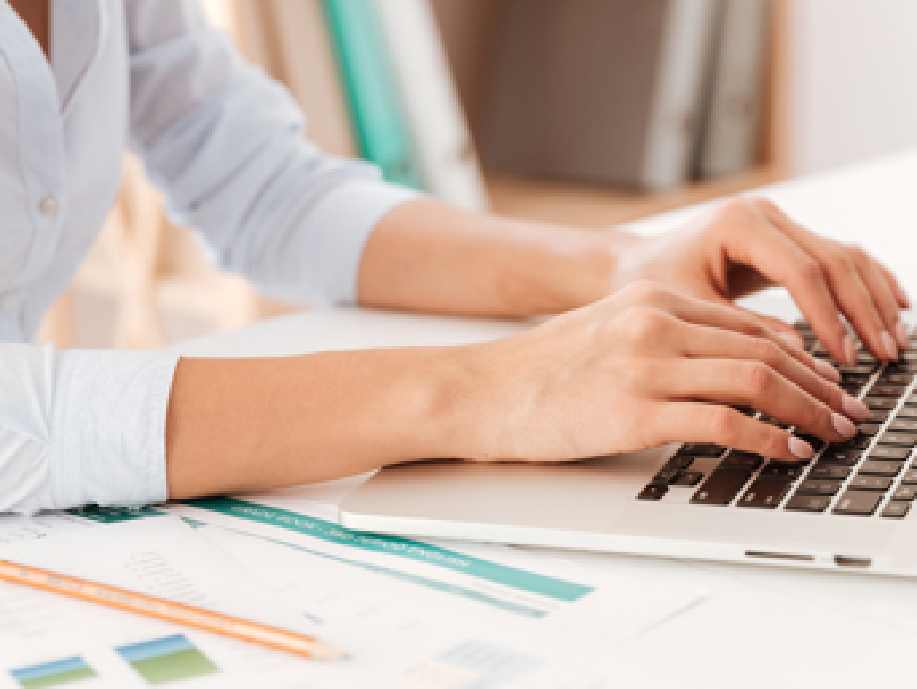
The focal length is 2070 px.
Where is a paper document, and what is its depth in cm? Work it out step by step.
Location: (457, 567)
Endpoints: (167, 508), (698, 599)
Span in the image = √((698 - 167)² + (599 - 508)²) = 539 px
Real span ≈ 19.6 cm
Distance from the camera = focal length · real span / span in the image = 2070 · 19.6 / 539 = 75.3 cm
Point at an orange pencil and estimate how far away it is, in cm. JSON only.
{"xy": [151, 607], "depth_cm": 72.3}
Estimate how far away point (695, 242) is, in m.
1.00
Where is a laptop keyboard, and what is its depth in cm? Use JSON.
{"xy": [878, 441], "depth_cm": 82.7}
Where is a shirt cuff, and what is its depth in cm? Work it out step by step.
Location: (111, 427)
Endpoints: (100, 502), (121, 352)
Span in the image = √((121 - 100)² + (502 - 352)²) = 151 px
Real span ≈ 6.0 cm
Distance from the camera = focal length · real span / span in the image = 2070 · 6.0 / 151 = 82.3 cm
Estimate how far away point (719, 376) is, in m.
0.81
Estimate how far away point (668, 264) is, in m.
1.01
